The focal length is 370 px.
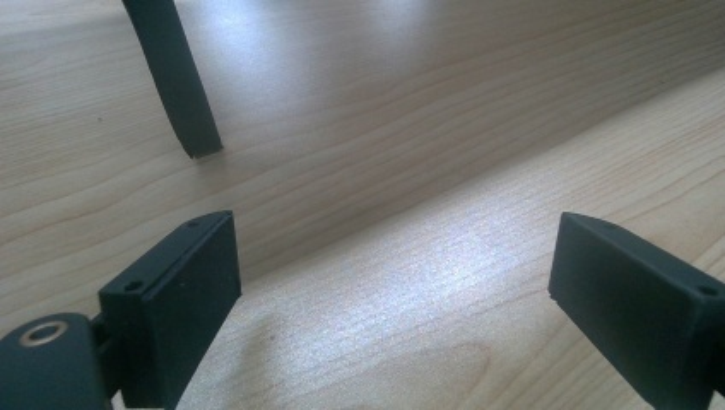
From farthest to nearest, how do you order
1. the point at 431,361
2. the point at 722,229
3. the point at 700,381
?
the point at 722,229
the point at 431,361
the point at 700,381

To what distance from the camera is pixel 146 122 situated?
0.567 feet

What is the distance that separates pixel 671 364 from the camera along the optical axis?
0.204 feet

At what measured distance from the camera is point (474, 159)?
163mm

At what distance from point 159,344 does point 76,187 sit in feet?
0.40

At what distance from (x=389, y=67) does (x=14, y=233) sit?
0.593 ft

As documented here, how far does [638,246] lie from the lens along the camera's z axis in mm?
74

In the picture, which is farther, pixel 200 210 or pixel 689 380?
pixel 200 210

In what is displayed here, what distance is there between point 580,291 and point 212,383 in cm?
10.0

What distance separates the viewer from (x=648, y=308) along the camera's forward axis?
66 millimetres

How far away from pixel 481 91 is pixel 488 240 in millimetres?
93

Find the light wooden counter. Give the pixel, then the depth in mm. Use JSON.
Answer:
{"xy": [411, 214], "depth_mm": 144}

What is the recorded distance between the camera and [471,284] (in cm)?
12.6

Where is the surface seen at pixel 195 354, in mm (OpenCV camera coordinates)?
(-33, 30, 74)

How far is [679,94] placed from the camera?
0.643 ft

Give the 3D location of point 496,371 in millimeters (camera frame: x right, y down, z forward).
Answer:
(40, 49, 109)

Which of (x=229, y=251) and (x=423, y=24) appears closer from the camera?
(x=229, y=251)

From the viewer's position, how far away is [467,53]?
21.6cm
